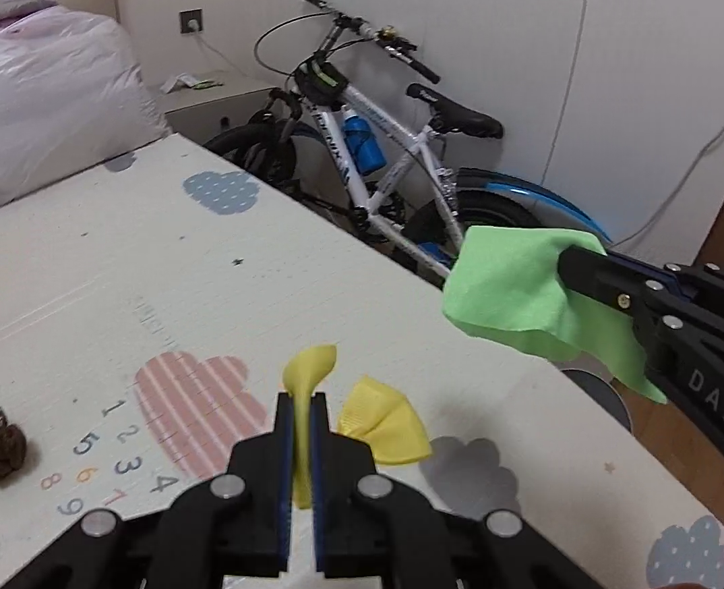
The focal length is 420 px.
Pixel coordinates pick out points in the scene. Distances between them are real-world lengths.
1. Determine the distance from the point at x=34, y=403 to the point at x=234, y=536.
A straight line from the point at x=34, y=403 to the point at x=234, y=536 would be 38.5 centimetres long.
2. Estimate the distance from the camera to the point at x=241, y=7.
The estimated depth of the point at x=241, y=7 from the camera is 124.0 centimetres.
3. Does the point at x=389, y=35 lie farther from the camera than the point at x=460, y=404? Answer yes or no.
Yes.
4. Could you tell me how far apart the point at x=17, y=32 and the point at x=618, y=414 really are?
The estimated distance from the point at x=618, y=414 to the point at x=17, y=32 is 136.3 centimetres.
5. Let me know the depth of the point at x=34, y=403.
The point at x=34, y=403 lies at roughly 30.1 centimetres from the camera.
6. Find the depth of the point at x=234, y=536.
The photo places the point at x=234, y=536 at a depth of 6.2 centimetres.
7. From the camera, how far is the point at x=618, y=414?
From where the picture was taken, the point at x=618, y=414 is about 65.5 centimetres away.
